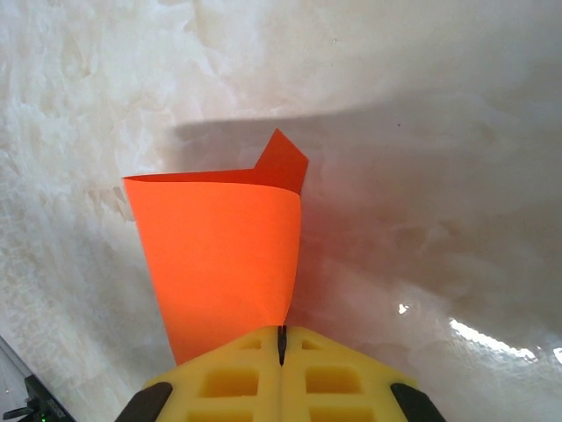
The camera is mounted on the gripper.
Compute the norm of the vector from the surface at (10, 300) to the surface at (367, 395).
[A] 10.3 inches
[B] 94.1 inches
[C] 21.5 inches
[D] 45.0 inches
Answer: C
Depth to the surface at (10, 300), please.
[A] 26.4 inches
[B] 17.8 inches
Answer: B
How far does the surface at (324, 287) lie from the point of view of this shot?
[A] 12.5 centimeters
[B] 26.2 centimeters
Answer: A
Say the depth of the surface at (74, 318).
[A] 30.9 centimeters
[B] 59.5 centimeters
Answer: A
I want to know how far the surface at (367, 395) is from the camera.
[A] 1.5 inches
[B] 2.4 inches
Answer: B
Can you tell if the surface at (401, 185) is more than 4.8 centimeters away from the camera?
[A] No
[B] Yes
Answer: B
